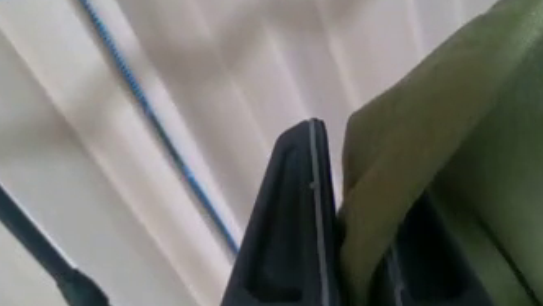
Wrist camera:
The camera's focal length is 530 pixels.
- What's the camera's distance to the spot at pixel 273,23? Answer in cm. Round it. Digits only.
= 65
- Camera-to-spot at pixel 195,290 range? Answer in cm. Round it. Digits only.
= 86
- Of the spot at pixel 105,283 and the spot at pixel 272,15, which has the smaller depth?
= spot at pixel 272,15
- Give me the depth of the spot at pixel 337,36. Answer in cm. Round it. Digits only.
= 68
- If I'm looking through this camera, how far away is the spot at pixel 265,130? Answer in cm. Round it. Digits only.
= 73
